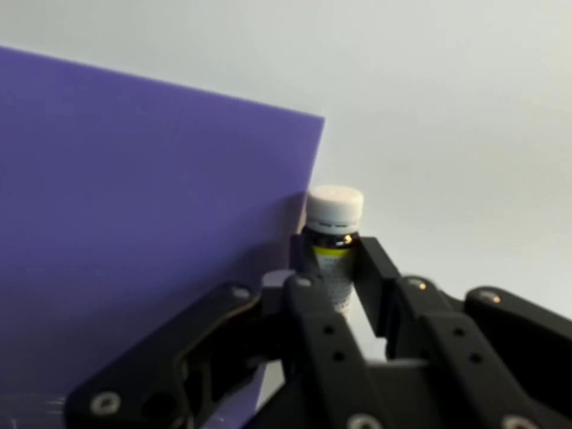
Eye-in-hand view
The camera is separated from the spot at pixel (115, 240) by 17.7 centimeters.
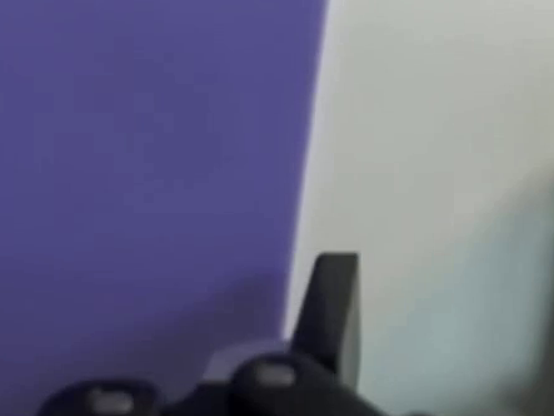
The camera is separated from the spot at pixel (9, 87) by 16.3 centimeters.
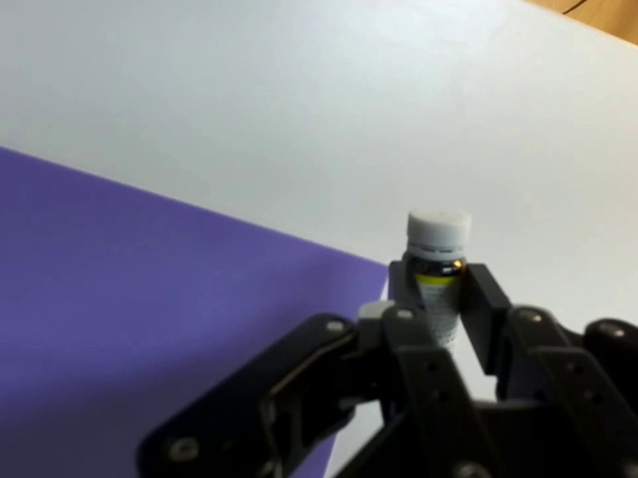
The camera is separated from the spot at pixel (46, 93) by 21.1 centimeters.
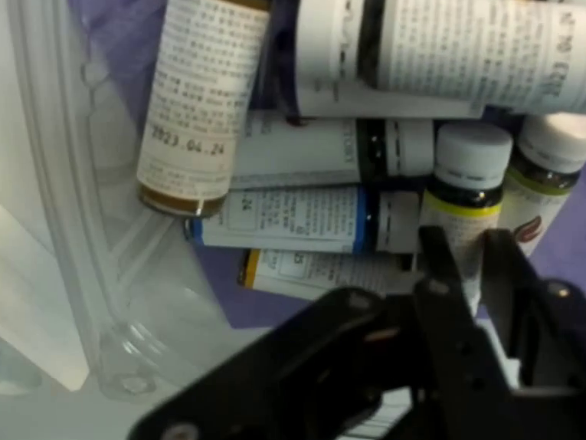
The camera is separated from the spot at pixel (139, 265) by 24.7 centimeters.
